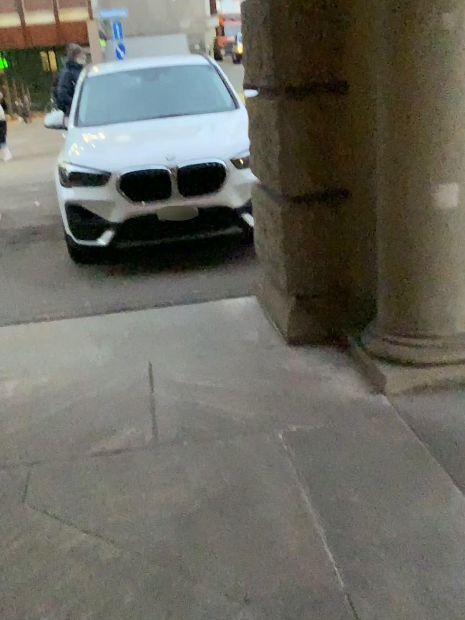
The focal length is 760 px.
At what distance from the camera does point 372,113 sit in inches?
137

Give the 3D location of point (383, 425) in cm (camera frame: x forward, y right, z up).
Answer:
(305, 60, -46)

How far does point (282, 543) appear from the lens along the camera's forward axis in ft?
7.71

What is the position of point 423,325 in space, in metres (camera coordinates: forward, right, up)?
(3.42, 0.85, -0.07)

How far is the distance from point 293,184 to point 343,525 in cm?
189

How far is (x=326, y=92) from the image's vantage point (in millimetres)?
3660

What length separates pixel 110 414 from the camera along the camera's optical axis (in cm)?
332

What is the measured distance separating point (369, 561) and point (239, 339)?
197 cm

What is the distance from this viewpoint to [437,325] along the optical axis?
341cm

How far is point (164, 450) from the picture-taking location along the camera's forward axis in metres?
2.97

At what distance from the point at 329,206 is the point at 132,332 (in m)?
1.33

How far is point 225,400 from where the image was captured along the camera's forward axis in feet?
11.1

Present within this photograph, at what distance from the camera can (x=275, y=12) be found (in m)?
3.59

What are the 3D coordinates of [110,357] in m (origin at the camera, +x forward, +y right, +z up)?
(3.99, -0.64, -0.25)

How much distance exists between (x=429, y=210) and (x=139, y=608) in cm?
202

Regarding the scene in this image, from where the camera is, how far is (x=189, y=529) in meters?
2.45
